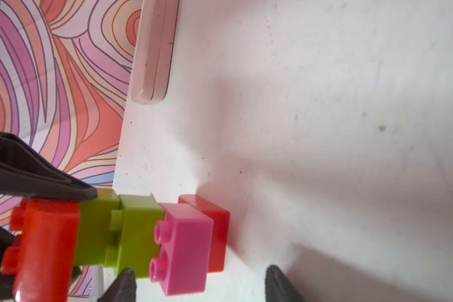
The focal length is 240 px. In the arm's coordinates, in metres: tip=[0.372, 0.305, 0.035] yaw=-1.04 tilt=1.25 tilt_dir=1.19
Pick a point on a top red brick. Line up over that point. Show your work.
Top red brick: at (43, 252)
Where the gripper would land: (265, 276)
Error right in the image ≈ -0.027 m
Error up in the image ≈ 0.009 m
Image right, in the arm's axes = (cos(yaw), sin(yaw)) = (cos(-1.04), sin(-1.04)) = (0.506, -0.862)
Image up, in the arm's axes = (-sin(yaw), cos(yaw)) = (0.862, 0.506)
Move = error right * image right + error up * image up = -0.027 * (0.506, -0.862) + 0.009 * (0.862, 0.506) = (-0.006, 0.028) m
Target = tip + move = (0.372, 0.305) + (-0.006, 0.028) = (0.366, 0.333) m
Distance to move = sqrt((-0.006)^2 + 0.028^2) = 0.029 m
Lined up to begin with (within 0.02 m)? 0.029 >= 0.02, so no
